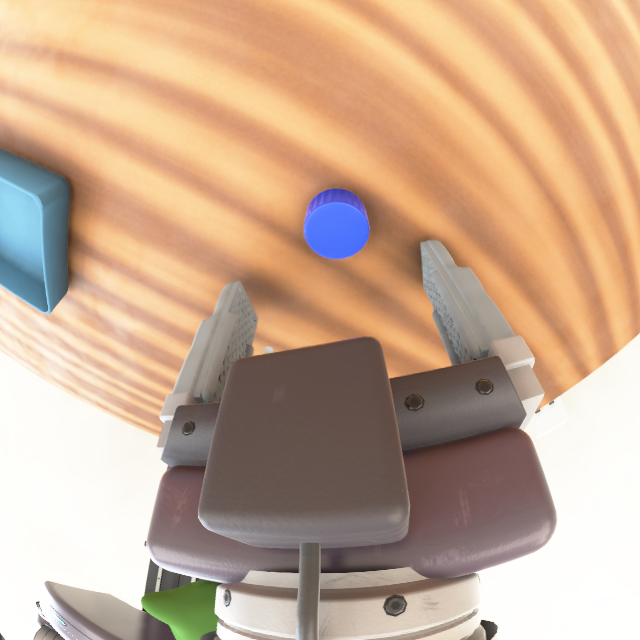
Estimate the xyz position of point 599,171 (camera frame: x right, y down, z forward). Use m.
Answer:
(0.154, -0.082, 0.100)

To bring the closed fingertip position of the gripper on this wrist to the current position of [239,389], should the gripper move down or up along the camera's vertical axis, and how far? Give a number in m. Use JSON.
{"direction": "down", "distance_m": 0.033}

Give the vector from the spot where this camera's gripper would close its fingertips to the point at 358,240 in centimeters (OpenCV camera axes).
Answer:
(1.0, -1.5, -3.0)

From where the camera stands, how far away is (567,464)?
0.91m

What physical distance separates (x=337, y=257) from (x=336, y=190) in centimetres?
3.1

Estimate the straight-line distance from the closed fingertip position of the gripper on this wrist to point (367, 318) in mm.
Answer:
38

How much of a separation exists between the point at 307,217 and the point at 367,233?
0.087 feet

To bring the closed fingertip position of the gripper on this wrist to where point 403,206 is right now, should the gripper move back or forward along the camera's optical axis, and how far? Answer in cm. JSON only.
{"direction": "back", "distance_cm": 2.5}

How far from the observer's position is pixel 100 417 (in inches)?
41.71

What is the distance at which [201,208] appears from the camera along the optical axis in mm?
135

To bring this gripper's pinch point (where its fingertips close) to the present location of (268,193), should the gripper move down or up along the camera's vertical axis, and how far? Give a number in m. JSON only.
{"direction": "up", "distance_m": 0.039}

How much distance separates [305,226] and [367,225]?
0.086 feet

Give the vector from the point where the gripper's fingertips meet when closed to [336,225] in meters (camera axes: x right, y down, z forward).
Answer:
(0.000, -0.020, -0.035)

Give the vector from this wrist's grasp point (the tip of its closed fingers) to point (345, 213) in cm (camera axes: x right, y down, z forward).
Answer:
(0.3, -2.4, -3.9)

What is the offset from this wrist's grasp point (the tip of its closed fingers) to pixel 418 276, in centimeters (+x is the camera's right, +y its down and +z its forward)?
(4.7, -0.4, 0.2)

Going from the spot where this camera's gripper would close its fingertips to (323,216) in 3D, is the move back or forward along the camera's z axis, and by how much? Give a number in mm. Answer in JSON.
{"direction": "back", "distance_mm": 37}

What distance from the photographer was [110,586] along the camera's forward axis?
2.050 feet

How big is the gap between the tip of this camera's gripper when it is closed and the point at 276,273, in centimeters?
3.2

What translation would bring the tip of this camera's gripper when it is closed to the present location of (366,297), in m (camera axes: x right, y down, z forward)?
(0.020, 0.007, 0.014)

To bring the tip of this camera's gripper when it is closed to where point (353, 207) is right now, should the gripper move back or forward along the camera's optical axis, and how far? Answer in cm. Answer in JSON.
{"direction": "back", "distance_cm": 4.1}
